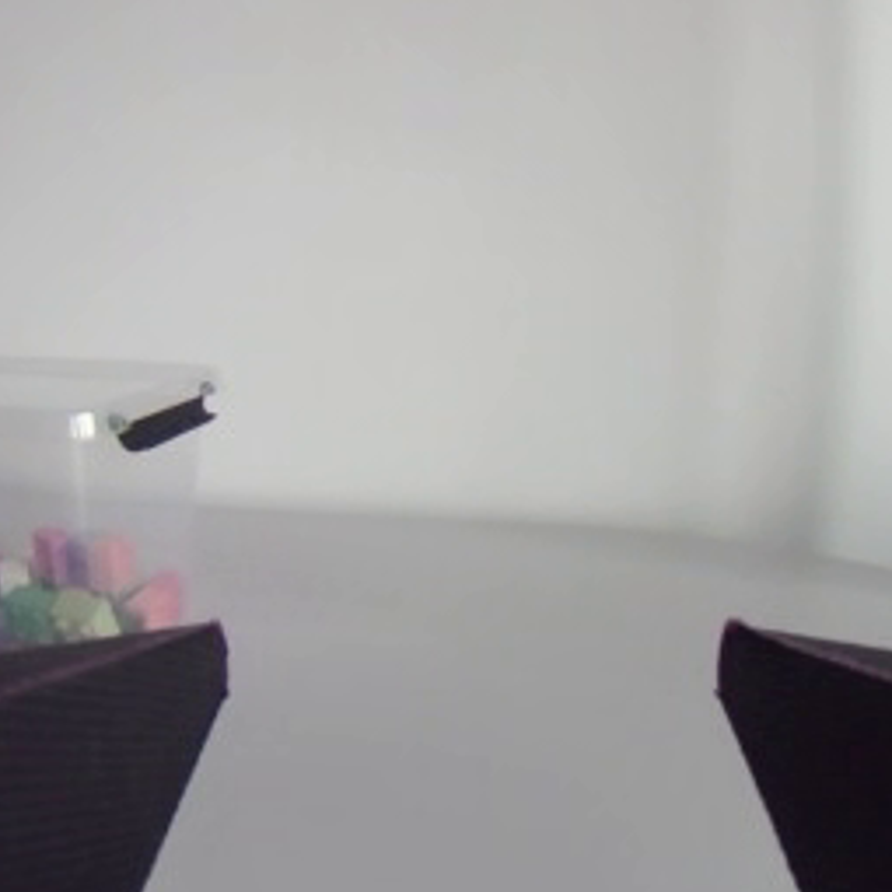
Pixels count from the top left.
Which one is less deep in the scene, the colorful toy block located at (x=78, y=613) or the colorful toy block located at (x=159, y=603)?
The colorful toy block located at (x=78, y=613), I think.
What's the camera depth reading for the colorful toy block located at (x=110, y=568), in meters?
It's about 0.416 metres away.
